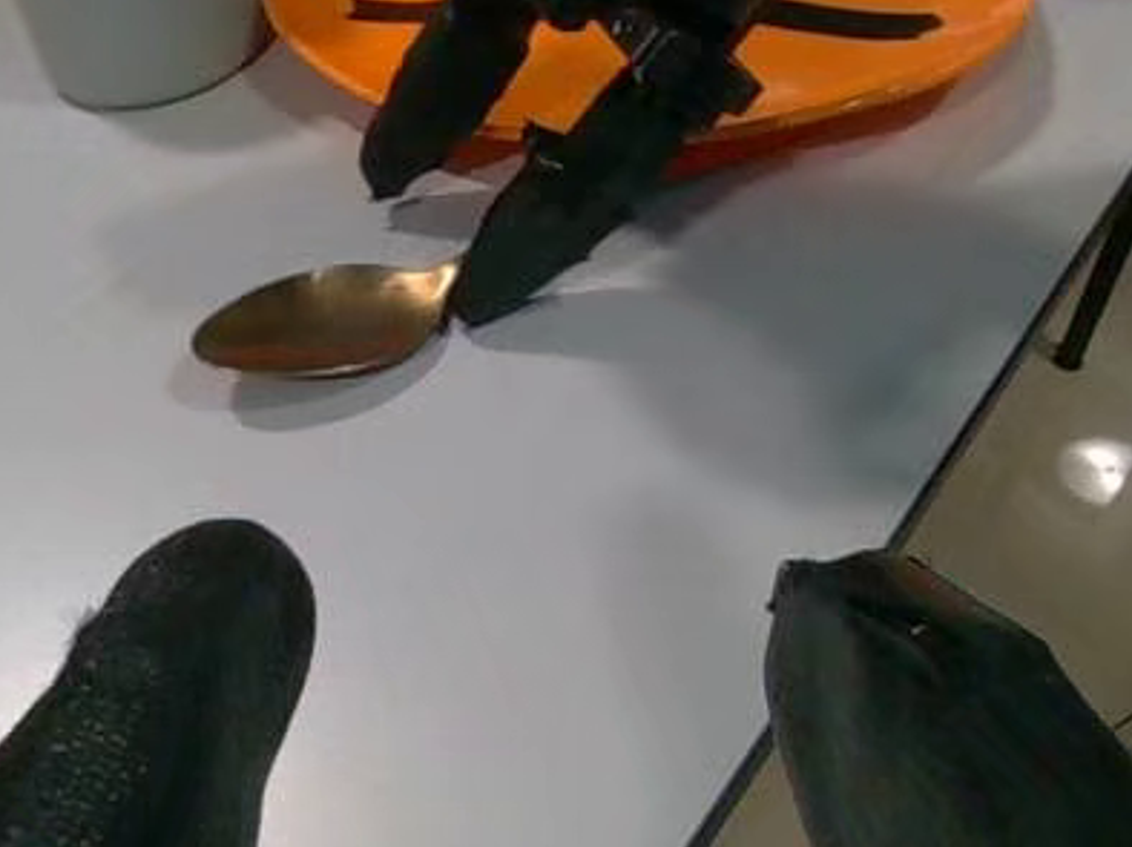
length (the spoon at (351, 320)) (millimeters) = 62
